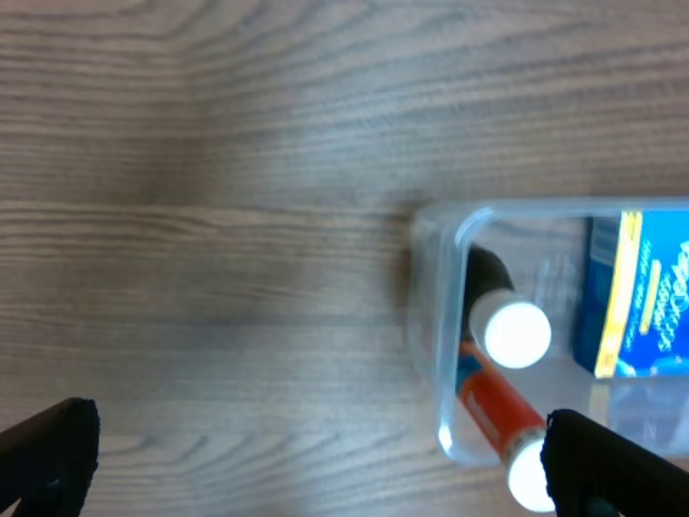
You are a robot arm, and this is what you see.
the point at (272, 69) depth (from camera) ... 10.7 inches.
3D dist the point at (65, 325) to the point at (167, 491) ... 5.5 inches.
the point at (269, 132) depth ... 11.0 inches.
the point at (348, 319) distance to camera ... 12.4 inches.
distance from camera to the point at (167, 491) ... 12.8 inches.
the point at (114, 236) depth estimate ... 11.1 inches.
